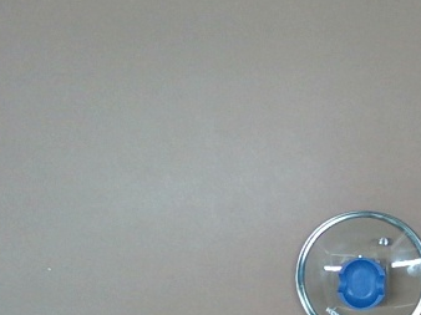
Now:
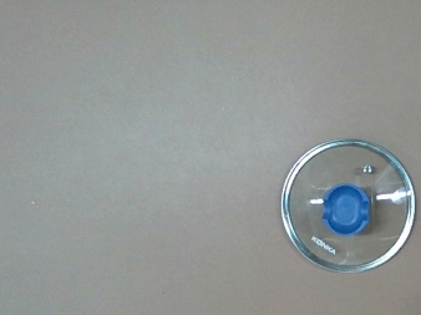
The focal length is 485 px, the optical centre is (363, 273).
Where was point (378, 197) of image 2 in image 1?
[393, 266]
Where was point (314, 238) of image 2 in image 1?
[329, 309]
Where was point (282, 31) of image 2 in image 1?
[300, 106]
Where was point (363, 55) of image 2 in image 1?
[380, 129]
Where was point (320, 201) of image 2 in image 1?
[335, 269]
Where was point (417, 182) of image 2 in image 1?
out of view
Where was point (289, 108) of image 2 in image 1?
[306, 180]
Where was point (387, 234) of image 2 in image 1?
[402, 306]
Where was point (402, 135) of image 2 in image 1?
[418, 207]
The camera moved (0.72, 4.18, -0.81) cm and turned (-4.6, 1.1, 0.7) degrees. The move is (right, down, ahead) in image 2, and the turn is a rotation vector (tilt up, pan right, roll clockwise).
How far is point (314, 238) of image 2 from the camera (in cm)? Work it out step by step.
Same point in image 1: (329, 309)
Lens distortion: small
Without the rotation = (329, 309) rotated by (4.6, -1.1, -0.7) degrees = (320, 270)
Parallax in y = 270 − 238 = 32 px
Pixels from centre = 270 − 273 = -3 px
Depth = (focal length × move down − pixels from centre × move ahead) / parallax = (485 × 4.18 − (-3) × (-0.81)) / 32 = (2027.3 − 2.43) / 32 = 2024.87 / 32 = 63.3 cm
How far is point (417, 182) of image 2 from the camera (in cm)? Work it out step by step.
Same point in image 1: out of view, so can't triangulate
Estimated depth ≈ 62.7 cm
